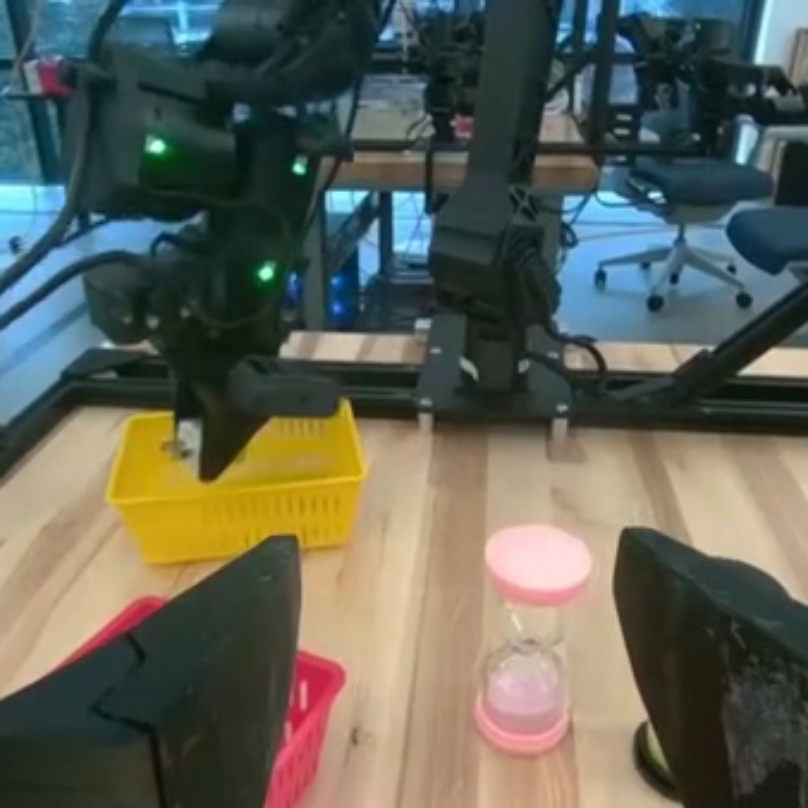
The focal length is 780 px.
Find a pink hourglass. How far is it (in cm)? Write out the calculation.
Location: (534, 641)
Edges: (524, 755), (541, 523)
Size in the image = √((541 − 524)² + (755 − 523)²) = 233 px
True size ≈ 10.8 cm
Depth = focal length × true size / size in the image = 780 × 10.8 / 233 = 36.2 cm
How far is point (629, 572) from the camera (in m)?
0.102
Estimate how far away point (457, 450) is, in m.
0.597
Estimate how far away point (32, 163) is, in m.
4.697
